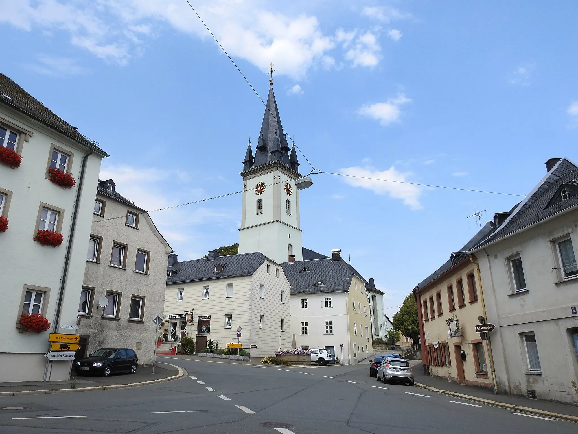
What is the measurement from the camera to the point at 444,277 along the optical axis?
24516 millimetres

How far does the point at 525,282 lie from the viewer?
16.1m

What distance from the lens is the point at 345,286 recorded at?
1998 inches

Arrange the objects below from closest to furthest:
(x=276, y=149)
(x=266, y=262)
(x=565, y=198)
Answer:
(x=565, y=198), (x=266, y=262), (x=276, y=149)

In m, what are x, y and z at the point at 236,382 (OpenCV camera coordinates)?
(-2.21, 6.92, 18.66)

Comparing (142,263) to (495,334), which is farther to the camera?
(142,263)

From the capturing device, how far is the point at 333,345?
49312 millimetres

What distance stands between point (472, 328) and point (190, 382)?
12509 millimetres

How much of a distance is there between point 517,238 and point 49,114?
20539 mm

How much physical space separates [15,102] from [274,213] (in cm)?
5110

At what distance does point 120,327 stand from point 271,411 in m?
15.7

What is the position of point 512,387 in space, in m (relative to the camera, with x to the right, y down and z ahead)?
(8.13, 6.21, 16.27)

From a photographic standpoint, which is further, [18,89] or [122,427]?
[18,89]

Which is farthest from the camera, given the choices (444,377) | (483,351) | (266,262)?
(266,262)

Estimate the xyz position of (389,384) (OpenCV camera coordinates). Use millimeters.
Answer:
(4908, 8218, 21891)

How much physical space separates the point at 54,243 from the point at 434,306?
2147 centimetres

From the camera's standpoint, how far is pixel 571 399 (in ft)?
43.6

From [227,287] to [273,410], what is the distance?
32.1 metres

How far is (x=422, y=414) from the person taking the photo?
1099 centimetres

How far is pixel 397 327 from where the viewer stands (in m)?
67.6

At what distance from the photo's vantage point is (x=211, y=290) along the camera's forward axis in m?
43.2

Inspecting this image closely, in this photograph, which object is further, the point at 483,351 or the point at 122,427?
the point at 483,351

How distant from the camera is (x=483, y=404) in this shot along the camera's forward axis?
555 inches
